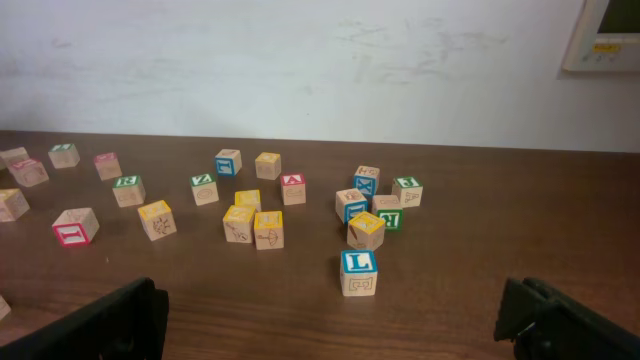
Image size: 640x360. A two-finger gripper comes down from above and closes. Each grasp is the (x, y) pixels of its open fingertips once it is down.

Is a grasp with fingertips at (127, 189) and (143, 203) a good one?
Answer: Yes

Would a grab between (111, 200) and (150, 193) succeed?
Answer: Yes

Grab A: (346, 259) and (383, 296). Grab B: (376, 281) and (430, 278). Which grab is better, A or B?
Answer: A

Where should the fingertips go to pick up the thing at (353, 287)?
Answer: [[329, 280], [384, 279]]

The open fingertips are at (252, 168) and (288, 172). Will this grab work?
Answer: Yes

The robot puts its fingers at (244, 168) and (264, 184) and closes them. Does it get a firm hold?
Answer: No

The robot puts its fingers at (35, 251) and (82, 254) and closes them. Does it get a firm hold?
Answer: No

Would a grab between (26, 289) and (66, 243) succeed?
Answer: No

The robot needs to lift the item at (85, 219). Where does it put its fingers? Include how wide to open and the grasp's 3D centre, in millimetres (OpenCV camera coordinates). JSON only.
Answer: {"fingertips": [[46, 235], [112, 231]], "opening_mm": 74, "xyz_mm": [-279, 64, 378]}

